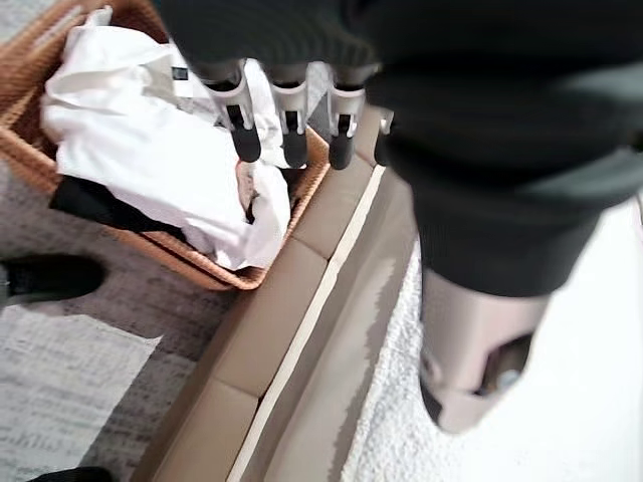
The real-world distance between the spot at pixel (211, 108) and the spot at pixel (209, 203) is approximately 0.18m.
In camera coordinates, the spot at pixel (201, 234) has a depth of 0.40m.
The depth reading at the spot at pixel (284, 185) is 0.49m.
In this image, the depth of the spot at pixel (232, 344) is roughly 0.46m.
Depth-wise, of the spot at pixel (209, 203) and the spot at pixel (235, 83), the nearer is the spot at pixel (235, 83).
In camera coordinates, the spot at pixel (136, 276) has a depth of 0.61m.
